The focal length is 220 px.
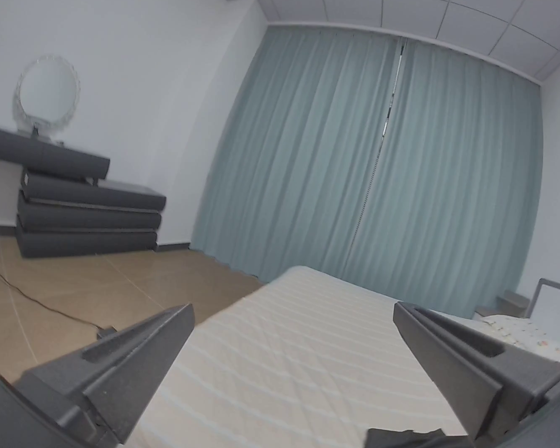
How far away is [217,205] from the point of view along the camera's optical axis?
2.282 meters

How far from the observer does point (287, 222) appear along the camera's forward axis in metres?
2.027

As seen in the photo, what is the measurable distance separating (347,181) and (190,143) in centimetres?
152.5

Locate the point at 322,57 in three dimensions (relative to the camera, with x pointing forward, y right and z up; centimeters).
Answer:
(189.1, 43.1, 176.1)

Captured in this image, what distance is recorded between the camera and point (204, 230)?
233.8 centimetres

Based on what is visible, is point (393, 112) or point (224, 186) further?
point (224, 186)

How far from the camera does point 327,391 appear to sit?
48.6 cm

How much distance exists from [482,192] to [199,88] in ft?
9.346

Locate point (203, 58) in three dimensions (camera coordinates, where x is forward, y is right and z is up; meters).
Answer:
(1.857, -0.846, 1.728)

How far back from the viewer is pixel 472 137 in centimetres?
143.7

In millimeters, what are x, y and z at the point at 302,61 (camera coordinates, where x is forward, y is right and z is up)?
(1964, 220, 1745)

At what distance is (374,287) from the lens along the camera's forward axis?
5.823 feet

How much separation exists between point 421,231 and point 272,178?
1.454 m

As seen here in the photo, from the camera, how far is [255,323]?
73.1cm

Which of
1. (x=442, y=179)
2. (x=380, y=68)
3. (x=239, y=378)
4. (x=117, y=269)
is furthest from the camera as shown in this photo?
(x=380, y=68)

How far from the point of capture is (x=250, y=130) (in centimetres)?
215.7

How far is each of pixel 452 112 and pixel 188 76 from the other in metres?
2.681

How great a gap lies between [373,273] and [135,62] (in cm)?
280.4

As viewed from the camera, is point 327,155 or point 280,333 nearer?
point 280,333

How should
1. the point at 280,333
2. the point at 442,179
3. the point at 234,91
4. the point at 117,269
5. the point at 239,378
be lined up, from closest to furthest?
the point at 239,378 < the point at 280,333 < the point at 117,269 < the point at 442,179 < the point at 234,91

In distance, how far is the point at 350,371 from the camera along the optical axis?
585mm

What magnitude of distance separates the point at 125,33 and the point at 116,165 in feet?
3.814

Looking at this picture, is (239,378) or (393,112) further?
(393,112)
